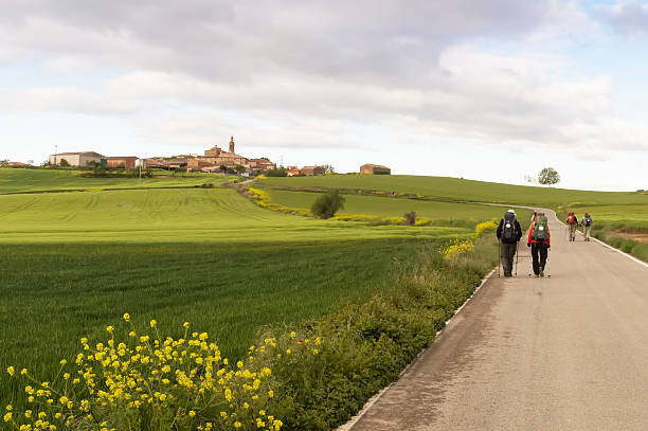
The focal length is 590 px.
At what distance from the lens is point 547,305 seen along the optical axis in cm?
1308

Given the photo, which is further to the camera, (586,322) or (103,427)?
(586,322)

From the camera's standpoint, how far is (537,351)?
8766 mm

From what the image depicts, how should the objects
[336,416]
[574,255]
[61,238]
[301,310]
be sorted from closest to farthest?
[336,416] → [301,310] → [574,255] → [61,238]

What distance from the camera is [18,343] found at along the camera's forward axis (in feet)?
32.0

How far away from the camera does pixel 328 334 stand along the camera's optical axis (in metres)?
8.00

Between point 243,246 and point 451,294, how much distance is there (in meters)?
21.7

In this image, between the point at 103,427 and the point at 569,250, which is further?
the point at 569,250

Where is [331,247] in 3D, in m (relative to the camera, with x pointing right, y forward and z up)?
(0.45, 33.59, -1.80)

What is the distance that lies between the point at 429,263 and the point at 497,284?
2.11 m

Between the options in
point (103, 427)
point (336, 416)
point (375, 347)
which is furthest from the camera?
point (375, 347)

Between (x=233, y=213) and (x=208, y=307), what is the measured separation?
55403 millimetres

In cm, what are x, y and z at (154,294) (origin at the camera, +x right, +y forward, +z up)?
(-449, 1567, -210)

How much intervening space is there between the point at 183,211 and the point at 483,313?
201 feet

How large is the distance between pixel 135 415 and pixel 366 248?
27.9 metres

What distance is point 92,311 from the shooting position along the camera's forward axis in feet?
42.4

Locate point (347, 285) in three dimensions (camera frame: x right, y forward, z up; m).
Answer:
(0.69, 17.09, -2.01)

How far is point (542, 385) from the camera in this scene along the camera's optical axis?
7000mm

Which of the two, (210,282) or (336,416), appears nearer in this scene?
(336,416)

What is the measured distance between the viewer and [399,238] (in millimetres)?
40500

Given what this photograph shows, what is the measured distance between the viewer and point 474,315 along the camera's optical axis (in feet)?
38.8

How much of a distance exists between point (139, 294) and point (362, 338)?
29.6ft

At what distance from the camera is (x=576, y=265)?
71.9 feet
